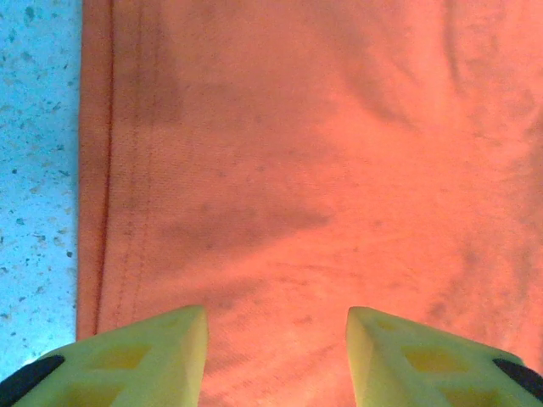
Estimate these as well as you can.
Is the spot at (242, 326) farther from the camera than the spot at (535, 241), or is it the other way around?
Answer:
The spot at (535, 241) lies farther out.
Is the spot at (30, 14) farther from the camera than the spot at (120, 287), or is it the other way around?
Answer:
The spot at (120, 287) lies farther out.
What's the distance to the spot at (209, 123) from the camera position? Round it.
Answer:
Depth: 0.14 m.
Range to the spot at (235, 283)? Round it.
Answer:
0.16 m from the camera.
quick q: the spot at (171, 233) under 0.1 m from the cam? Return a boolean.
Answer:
False
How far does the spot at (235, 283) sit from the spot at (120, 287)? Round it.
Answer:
roughly 0.05 m
